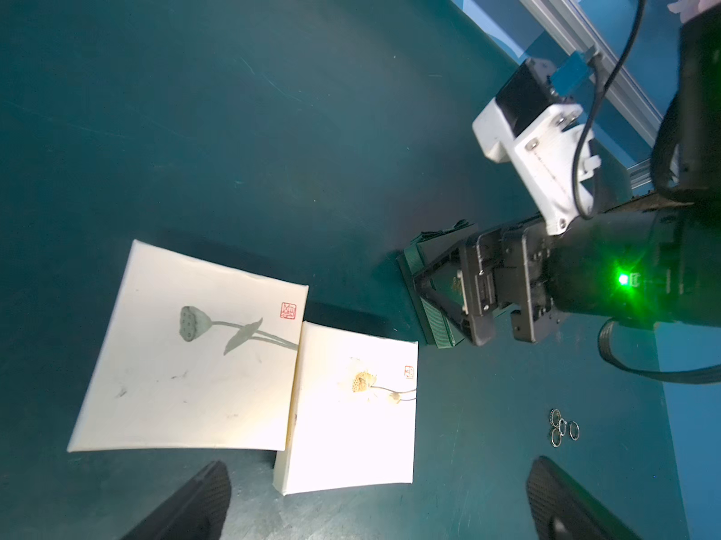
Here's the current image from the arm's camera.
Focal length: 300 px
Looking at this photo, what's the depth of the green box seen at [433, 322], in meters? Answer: 0.25 m.
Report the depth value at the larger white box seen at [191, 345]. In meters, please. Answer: 0.15 m.
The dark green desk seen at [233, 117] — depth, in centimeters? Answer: 22 cm.
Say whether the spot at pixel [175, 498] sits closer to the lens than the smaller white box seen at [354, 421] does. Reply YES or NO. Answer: YES.
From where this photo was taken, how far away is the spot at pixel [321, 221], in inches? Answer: 9 in.
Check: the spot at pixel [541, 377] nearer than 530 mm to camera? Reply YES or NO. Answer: YES.
